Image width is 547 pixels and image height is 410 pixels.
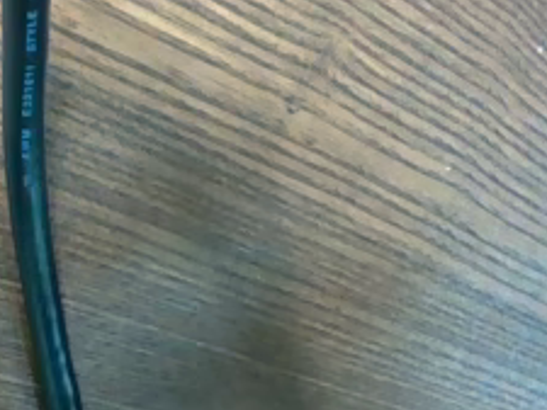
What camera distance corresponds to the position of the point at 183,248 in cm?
13.7

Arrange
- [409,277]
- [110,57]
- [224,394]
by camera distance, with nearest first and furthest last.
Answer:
1. [110,57]
2. [224,394]
3. [409,277]

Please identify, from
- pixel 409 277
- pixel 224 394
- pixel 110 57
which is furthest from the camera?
pixel 409 277

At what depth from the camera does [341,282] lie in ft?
0.518

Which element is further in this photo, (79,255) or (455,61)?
(455,61)

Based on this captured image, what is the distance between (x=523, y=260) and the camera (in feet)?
0.608

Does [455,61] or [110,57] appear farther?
[455,61]

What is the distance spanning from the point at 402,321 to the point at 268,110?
0.055 metres

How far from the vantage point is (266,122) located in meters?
0.143

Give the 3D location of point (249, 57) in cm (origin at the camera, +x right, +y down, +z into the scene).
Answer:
(-0.5, -2.5, 13.9)

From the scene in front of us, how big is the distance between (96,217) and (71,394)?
30 mm

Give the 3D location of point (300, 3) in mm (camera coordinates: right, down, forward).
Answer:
(4, -35, 143)

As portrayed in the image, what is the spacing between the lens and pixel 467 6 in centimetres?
16.5

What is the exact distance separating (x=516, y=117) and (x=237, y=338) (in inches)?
3.05

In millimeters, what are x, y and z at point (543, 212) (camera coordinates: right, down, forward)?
(59, 2, 186)

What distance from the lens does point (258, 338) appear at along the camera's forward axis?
0.149m

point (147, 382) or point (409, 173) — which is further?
point (409, 173)

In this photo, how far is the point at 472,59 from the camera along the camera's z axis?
0.550 feet

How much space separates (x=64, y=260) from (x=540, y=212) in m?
0.111

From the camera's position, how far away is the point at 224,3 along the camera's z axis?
0.443ft

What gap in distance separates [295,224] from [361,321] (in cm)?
2.7

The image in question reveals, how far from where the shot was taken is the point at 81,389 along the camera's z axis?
13.0 cm

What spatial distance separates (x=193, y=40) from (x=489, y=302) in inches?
3.62
